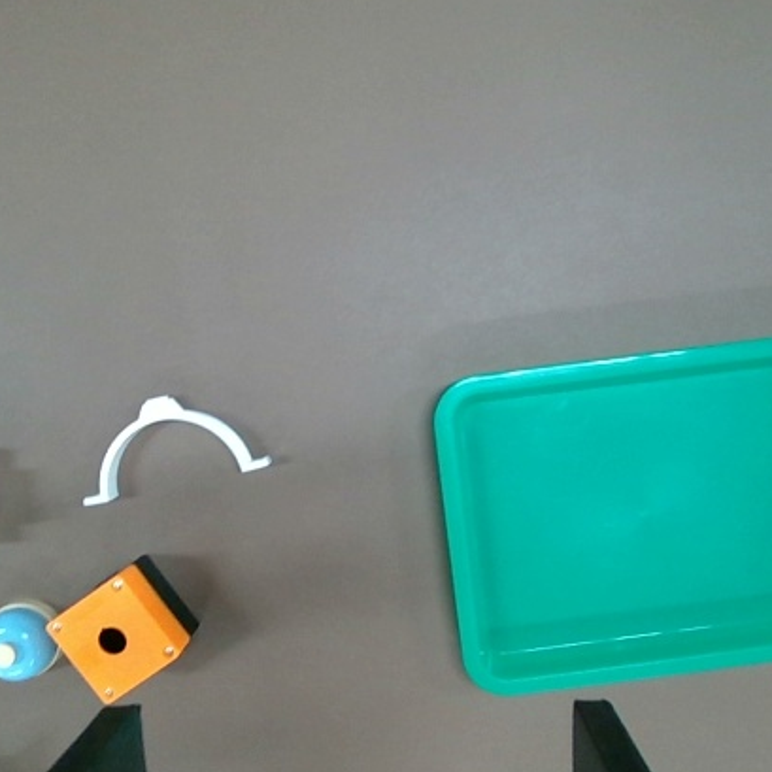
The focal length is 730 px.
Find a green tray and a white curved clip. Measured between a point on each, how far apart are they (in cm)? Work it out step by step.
Green tray: pixel (652, 508), depth ≈ 60.4 cm
White curved clip: pixel (157, 410), depth ≈ 57.5 cm
Difference in the image plane ≈ 40.7 cm
Depth difference = 60.4 - 57.5 = 2.9 cm
Straight-line distance = sqrt(difference in the image plane^2 + depth difference^2) = sqrt(40.7^2 + 2.9^2) = 40.8 cm
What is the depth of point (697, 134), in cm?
56.7
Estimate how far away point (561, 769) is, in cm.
63.3
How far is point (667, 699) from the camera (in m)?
0.625
